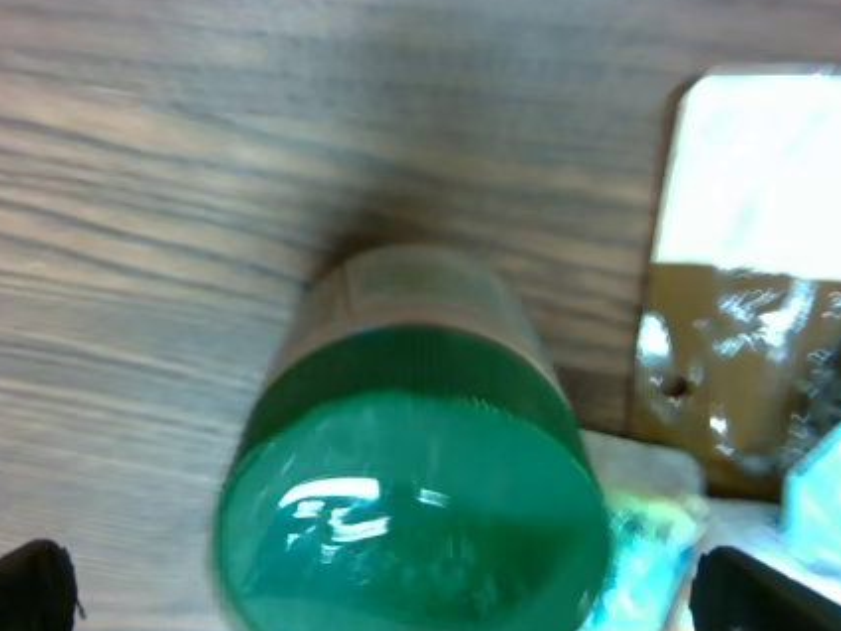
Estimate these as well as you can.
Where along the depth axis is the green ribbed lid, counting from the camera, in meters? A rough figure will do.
About 0.10 m.
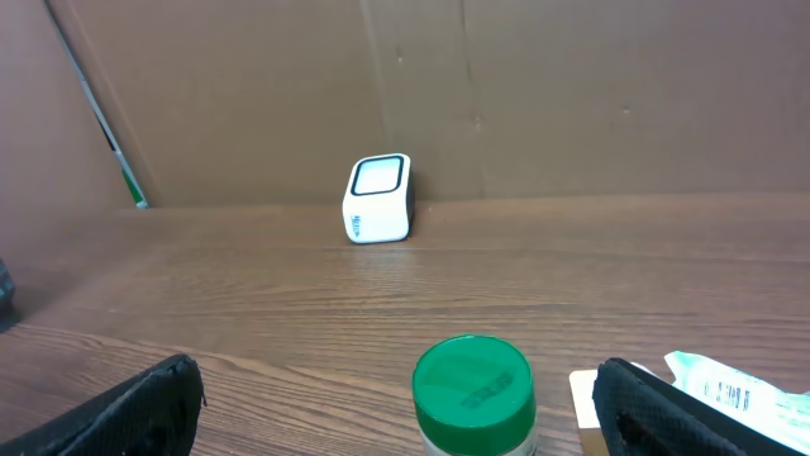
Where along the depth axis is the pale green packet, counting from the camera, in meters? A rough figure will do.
About 0.21 m.
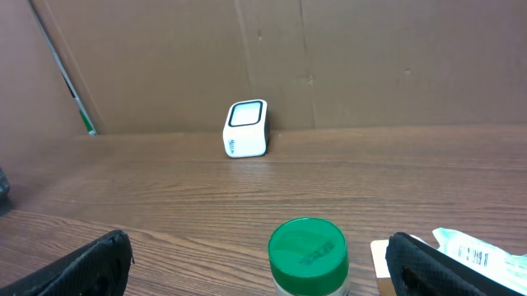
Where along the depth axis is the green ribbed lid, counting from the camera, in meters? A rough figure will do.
About 0.22 m.
